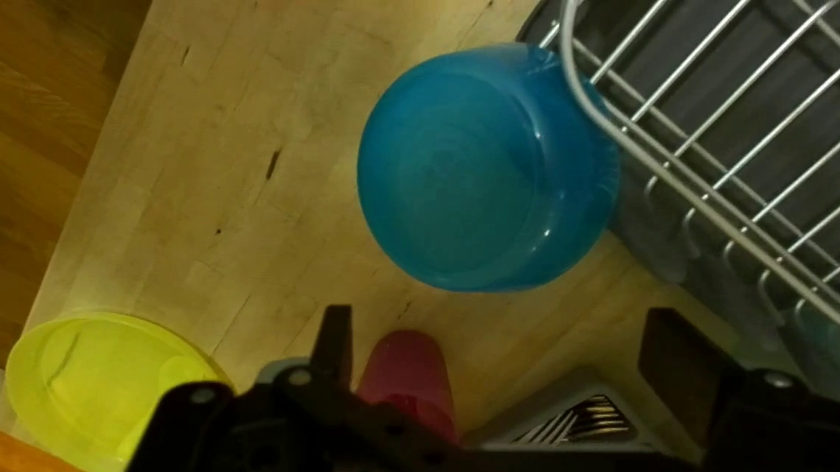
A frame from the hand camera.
What's the blue bowl's width? I need it in centimetres. Just the number.
Answer:
10.0
What's the depth of the blue bowl in this frame? I need it in centimetres. Just the number.
Answer:
20.9
